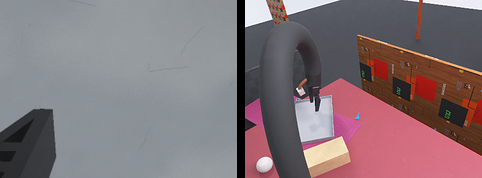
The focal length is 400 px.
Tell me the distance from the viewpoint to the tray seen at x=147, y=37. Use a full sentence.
Relative to the camera, the tray seen at x=147, y=37 sits at a depth of 16.5 centimeters.
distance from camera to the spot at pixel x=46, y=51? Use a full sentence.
Relative to the camera, the spot at pixel x=46, y=51 sits at a depth of 17.2 centimeters.
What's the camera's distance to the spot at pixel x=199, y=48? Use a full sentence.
Relative to the camera, the spot at pixel x=199, y=48 sits at a depth of 16.3 centimeters.
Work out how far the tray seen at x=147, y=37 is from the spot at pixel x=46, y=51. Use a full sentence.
The tray seen at x=147, y=37 and the spot at pixel x=46, y=51 are 4.3 centimeters apart.
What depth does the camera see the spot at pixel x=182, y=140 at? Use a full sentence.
The spot at pixel x=182, y=140 lies at roughly 17.2 centimeters from the camera.
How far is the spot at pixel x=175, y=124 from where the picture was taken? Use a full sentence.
Seen from the camera, the spot at pixel x=175, y=124 lies at a depth of 17.1 centimeters.
